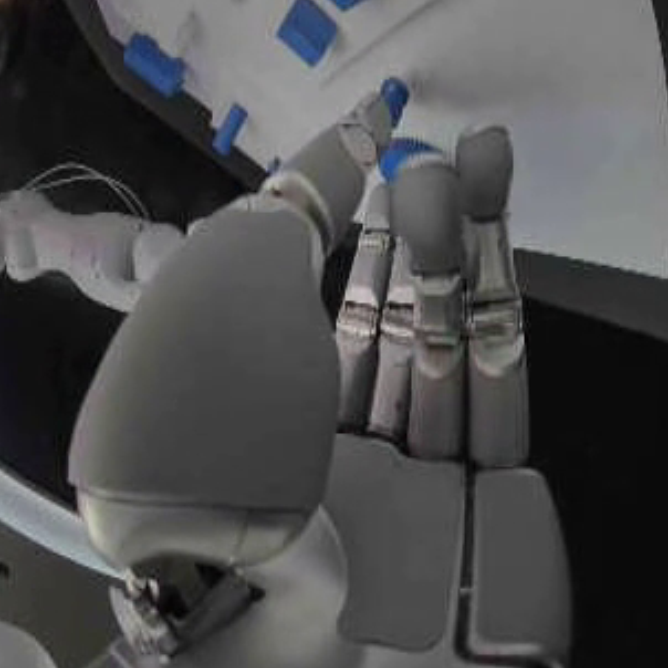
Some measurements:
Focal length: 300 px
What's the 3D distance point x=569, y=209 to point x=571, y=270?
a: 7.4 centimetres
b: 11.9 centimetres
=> a
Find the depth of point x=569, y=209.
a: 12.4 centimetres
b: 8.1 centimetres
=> a
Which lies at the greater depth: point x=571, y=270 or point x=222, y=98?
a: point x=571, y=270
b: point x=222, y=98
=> b
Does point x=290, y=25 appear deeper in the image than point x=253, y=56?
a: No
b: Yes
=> a
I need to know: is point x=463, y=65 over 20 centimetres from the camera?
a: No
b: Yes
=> a
